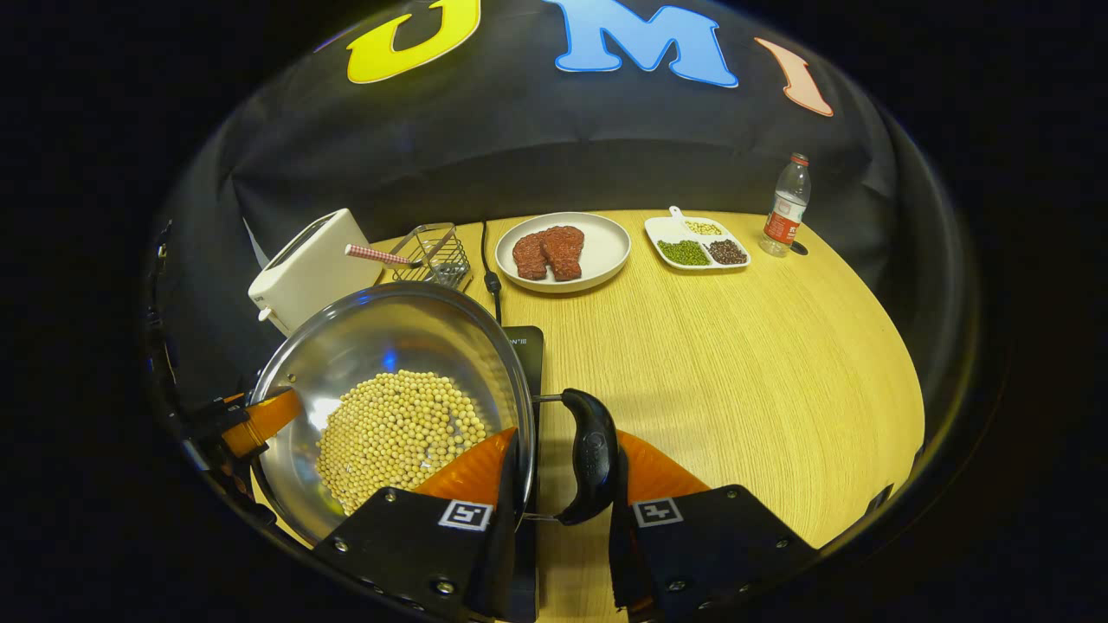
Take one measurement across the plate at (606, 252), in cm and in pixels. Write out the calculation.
Actual size ~ 20.3 cm
Opposite edges: (495, 252), (628, 252)
Apparent size = 628 - 495 = 133 px
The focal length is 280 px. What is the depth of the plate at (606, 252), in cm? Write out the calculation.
Distance = focal length * actual size / apparent size = 280 * 20.3 / 133 = 42.7 cm
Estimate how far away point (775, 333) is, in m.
0.274
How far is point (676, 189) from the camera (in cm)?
46.6
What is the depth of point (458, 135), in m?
0.378
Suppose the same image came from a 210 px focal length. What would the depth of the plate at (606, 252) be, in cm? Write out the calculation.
Distance = focal length * actual size / apparent size = 210 * 20.3 / 133 = 32.1 cm
